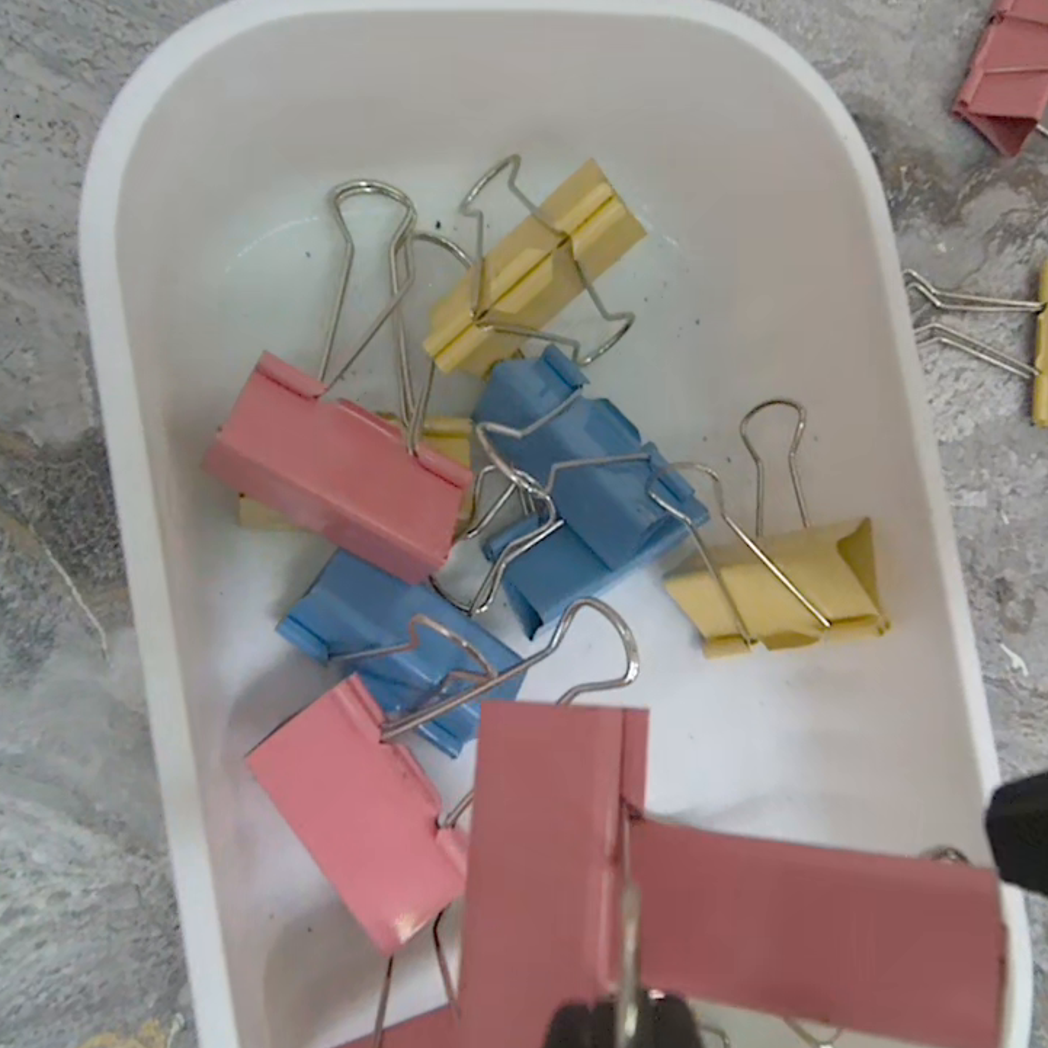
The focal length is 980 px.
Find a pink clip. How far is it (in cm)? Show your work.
Position in the image: (310, 449)
Edge pixels: (232, 410), (455, 534)
Size in the image = √((455 - 232)² + (534 - 410)²) = 255 px
True size ≈ 5.0 cm
Distance = focal length · true size / size in the image = 980 · 5.0 / 255 = 19.2 cm
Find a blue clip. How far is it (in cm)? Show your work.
Position in the image: (619, 535)
Edge pixels: (499, 363), (622, 578)
Size in the image = √((622 - 499)² + (578 - 363)²) = 248 px
True size ≈ 5.5 cm
Distance = focal length · true size / size in the image = 980 · 5.5 / 248 = 21.7 cm
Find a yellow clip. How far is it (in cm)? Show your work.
Position in the image: (542, 268)
Edge pixels: (437, 363), (620, 197)
Size in the image = √((620 - 437)² + (363 - 197)²) = 247 px
True size ≈ 5.1 cm
Distance = focal length · true size / size in the image = 980 · 5.1 / 247 = 20.2 cm
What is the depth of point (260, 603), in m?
0.221
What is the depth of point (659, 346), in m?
0.262
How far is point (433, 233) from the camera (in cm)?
24.1
